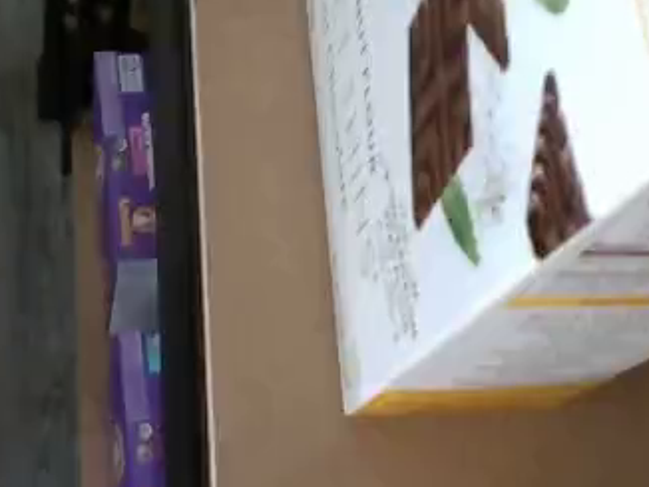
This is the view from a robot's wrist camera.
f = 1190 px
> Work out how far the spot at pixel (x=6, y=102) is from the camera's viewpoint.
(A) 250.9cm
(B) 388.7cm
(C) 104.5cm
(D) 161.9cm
C
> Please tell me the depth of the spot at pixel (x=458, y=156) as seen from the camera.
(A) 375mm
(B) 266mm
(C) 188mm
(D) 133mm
C
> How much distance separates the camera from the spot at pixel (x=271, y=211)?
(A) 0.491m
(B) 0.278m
B
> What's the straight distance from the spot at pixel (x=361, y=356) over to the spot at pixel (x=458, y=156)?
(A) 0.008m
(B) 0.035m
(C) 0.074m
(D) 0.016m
C
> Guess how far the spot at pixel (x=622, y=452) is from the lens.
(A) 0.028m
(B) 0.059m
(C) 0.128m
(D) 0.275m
D
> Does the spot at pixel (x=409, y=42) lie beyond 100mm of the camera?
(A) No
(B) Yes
B
